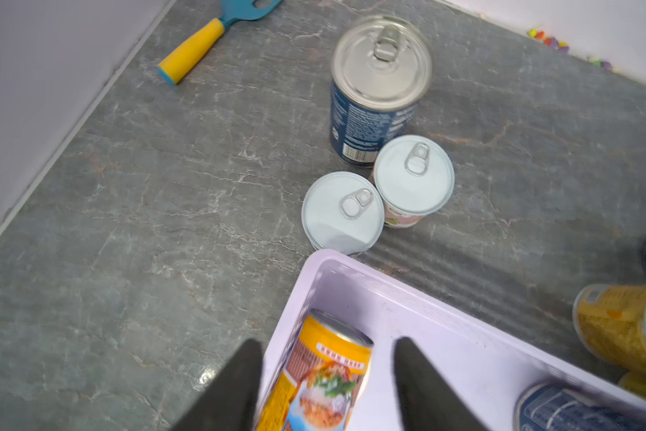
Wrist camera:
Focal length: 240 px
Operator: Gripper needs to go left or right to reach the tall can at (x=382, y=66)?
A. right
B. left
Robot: A. right
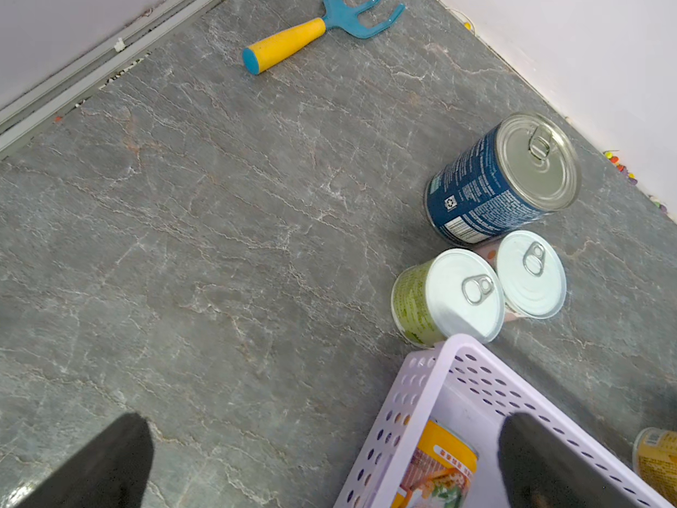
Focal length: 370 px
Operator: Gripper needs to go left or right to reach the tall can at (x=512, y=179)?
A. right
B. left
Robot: A. right
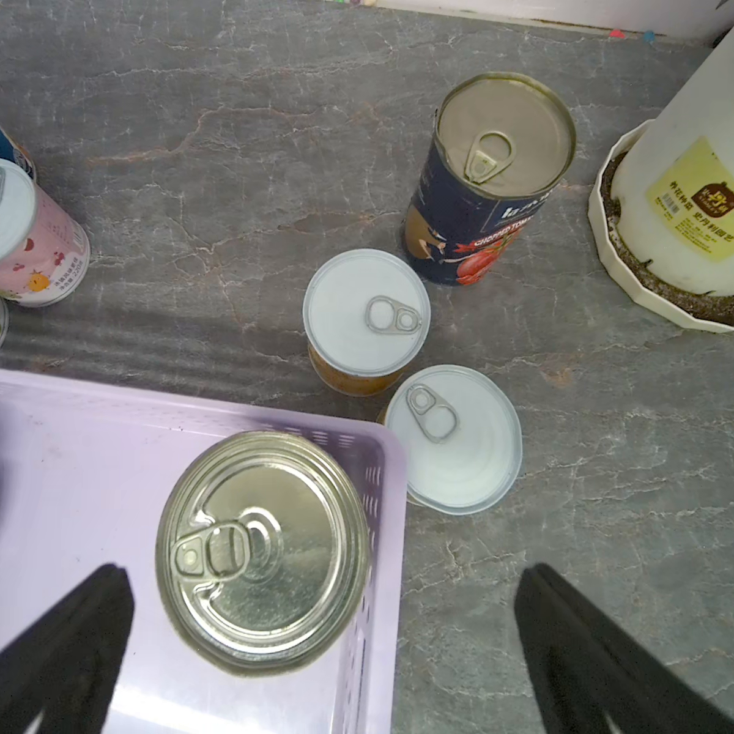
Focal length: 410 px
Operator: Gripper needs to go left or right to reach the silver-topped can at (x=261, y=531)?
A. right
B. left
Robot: B. left
